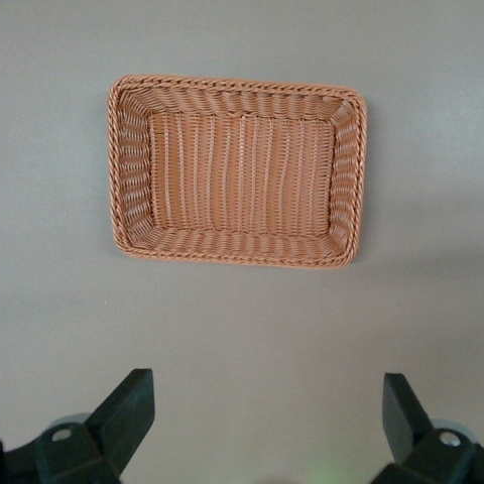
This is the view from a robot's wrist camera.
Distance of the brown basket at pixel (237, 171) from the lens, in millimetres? approx. 588 millimetres
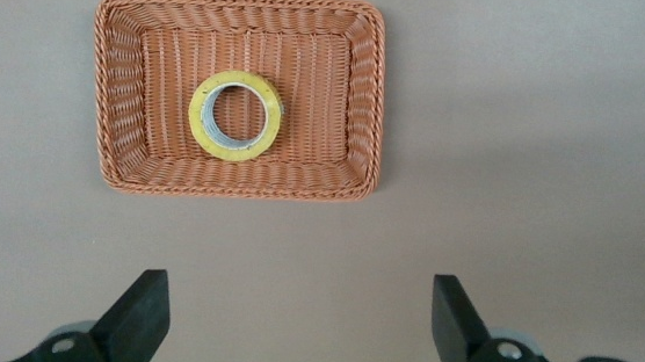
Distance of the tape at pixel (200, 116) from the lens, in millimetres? approx. 559 millimetres
